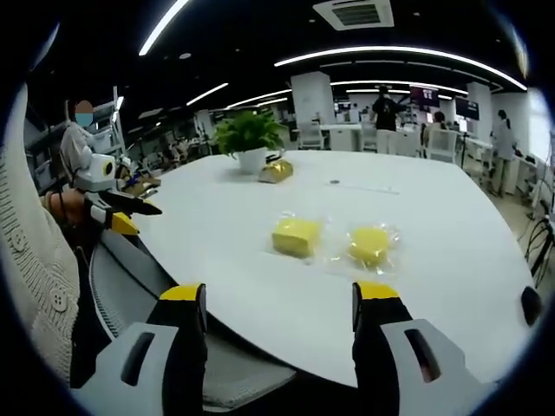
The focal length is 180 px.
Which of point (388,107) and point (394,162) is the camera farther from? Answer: point (388,107)
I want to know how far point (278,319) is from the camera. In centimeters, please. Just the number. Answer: 23.7
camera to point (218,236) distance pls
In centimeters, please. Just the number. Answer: 47.0
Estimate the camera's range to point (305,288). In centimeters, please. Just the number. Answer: 28.5
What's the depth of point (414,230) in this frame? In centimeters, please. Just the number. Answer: 34.8
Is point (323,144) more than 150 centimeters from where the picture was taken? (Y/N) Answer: Y
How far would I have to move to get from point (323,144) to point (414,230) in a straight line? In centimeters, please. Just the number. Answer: 327.1
